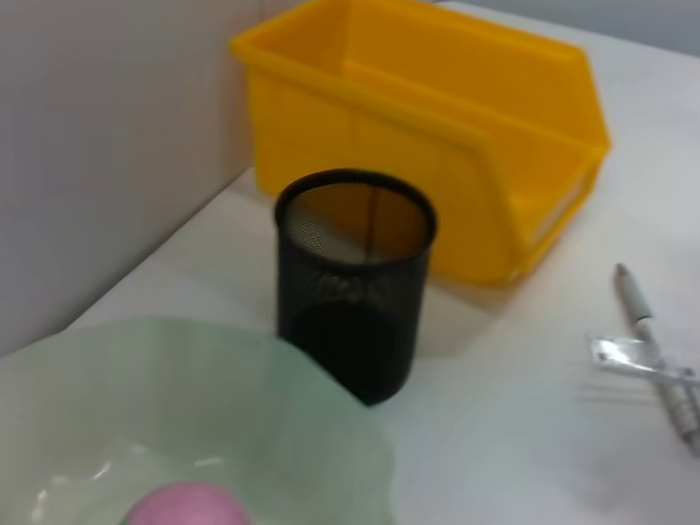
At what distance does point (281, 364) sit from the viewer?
38.3 centimetres

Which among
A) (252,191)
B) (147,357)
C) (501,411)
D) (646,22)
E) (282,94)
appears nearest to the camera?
(147,357)

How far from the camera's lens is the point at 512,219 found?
1.472 feet

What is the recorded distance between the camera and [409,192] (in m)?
0.42

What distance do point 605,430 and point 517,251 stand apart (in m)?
0.11

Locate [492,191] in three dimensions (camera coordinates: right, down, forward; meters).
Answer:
(0.080, -0.040, 0.445)

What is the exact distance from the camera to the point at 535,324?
0.49 m

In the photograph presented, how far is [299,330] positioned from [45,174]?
0.509 ft

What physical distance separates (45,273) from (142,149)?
0.312 ft

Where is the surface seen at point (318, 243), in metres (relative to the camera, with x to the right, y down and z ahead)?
(-0.018, -0.011, 0.442)

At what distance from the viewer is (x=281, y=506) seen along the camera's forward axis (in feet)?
1.24

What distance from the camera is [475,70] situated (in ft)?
1.83

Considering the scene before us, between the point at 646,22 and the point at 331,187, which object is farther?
the point at 646,22

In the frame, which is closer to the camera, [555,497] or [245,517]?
[245,517]

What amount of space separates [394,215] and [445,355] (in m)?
0.09

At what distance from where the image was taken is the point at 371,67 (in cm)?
60.4

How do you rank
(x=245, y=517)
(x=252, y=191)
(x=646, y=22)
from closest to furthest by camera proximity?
(x=245, y=517), (x=252, y=191), (x=646, y=22)

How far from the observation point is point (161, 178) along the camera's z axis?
0.50m

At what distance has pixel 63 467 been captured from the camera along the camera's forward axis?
378 millimetres

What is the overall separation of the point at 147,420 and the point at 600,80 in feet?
1.80

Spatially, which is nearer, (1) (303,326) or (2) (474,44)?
(1) (303,326)

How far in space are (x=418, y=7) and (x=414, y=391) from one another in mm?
280

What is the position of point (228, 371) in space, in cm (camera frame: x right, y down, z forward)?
(-6.1, 5.4, 38.9)
